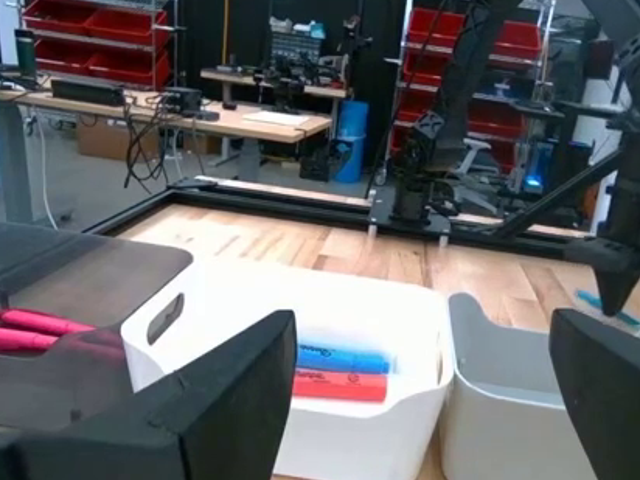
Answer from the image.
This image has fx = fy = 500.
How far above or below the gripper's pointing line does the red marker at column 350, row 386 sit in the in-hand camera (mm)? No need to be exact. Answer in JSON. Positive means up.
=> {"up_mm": -173}
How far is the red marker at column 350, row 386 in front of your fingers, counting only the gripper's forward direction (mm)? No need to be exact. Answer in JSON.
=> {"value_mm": 227}
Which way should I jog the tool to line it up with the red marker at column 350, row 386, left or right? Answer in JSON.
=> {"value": "left"}
